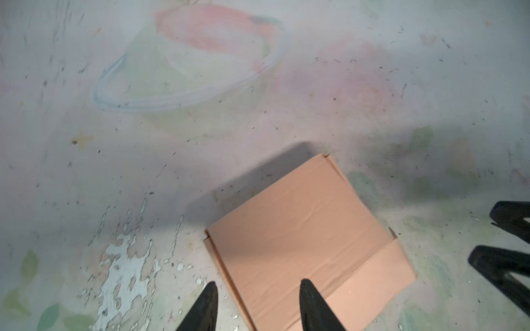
Which way, and how far, should the hand shift sideways to be centered on the paper box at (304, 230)? Just about 47 millimeters to the right.
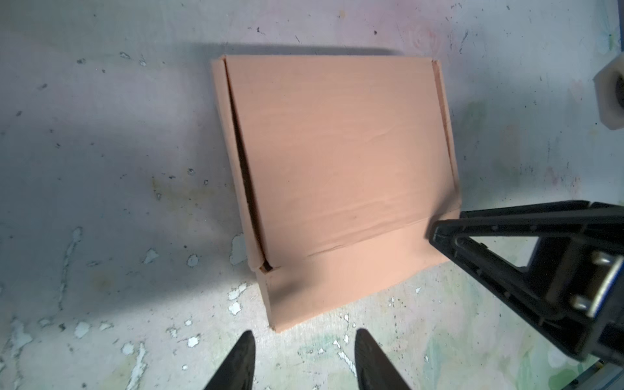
Which way, and how far, should the hand shift sideways to be centered on the box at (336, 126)? Just about 21 millimeters to the right.
